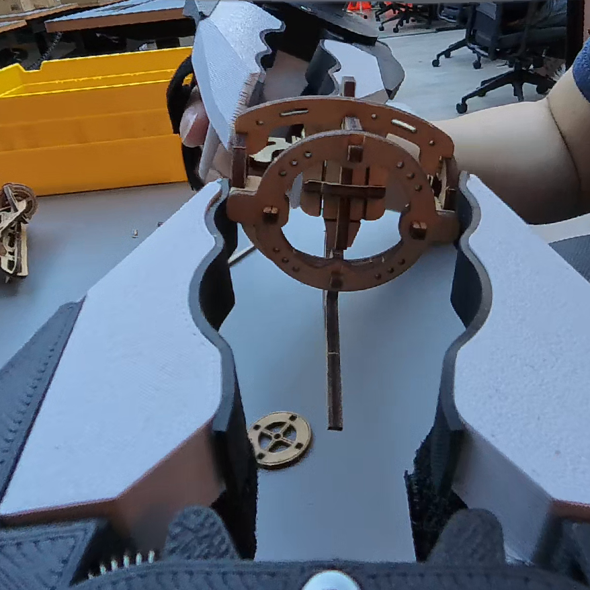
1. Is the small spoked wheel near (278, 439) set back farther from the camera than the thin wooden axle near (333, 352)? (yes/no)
Yes
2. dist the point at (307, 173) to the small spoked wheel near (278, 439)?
6.0 inches
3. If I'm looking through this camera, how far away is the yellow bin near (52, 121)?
19.8 inches
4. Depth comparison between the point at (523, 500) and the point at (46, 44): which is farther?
The point at (46, 44)
